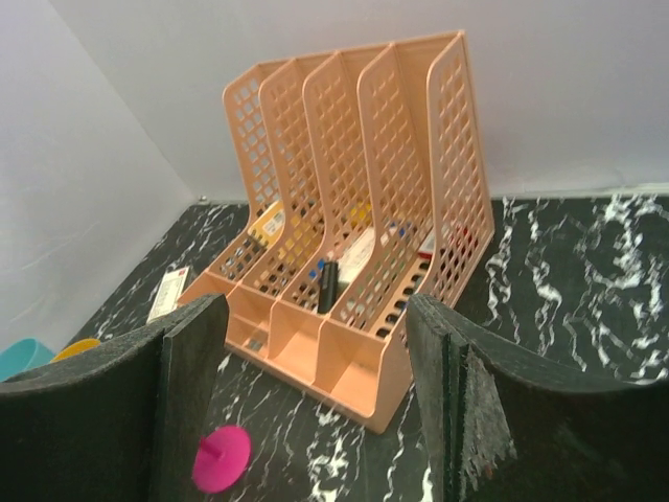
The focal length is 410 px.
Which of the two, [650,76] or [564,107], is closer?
[650,76]

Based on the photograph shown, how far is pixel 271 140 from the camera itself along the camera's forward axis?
54.8cm

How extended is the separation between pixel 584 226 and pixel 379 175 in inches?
10.94

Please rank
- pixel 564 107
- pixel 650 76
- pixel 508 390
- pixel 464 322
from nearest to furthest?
pixel 508 390
pixel 464 322
pixel 650 76
pixel 564 107

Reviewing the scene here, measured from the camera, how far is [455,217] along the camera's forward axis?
0.469 metres

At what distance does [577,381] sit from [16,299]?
35.22 inches

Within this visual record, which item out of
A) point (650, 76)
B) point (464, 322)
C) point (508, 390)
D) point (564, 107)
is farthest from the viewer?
point (564, 107)

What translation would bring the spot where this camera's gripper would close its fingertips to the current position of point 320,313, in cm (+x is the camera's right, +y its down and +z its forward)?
(-1.1, 5.7, 37.5)

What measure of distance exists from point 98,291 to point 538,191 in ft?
2.724

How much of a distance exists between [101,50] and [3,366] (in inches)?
23.70

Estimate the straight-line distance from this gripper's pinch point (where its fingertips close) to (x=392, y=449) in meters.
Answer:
0.328

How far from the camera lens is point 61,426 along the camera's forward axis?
61 mm

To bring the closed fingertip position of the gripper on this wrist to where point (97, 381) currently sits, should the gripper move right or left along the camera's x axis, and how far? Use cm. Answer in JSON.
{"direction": "left", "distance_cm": 3.3}

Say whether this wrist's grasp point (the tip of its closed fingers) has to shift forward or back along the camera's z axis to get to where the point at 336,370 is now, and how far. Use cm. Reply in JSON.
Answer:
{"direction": "forward", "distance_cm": 33.2}

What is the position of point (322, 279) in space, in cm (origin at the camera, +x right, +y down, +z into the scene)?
(-1.7, 3.2, 53.8)

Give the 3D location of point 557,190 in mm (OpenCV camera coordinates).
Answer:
(319, -92, 585)

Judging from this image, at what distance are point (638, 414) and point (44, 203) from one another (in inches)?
35.92

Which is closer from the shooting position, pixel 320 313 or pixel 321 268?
pixel 320 313

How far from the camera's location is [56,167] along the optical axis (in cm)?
76.4

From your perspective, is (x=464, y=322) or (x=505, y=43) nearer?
(x=464, y=322)

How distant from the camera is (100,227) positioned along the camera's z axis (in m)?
0.838

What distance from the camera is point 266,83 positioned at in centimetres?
52.5

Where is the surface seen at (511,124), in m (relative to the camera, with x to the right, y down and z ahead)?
(0.244, -0.180, 0.566)

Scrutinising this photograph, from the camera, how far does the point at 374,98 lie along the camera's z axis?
443 millimetres

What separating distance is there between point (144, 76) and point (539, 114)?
2.310 ft

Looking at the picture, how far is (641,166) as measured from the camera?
1.755ft

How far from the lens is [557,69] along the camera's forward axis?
0.497 meters
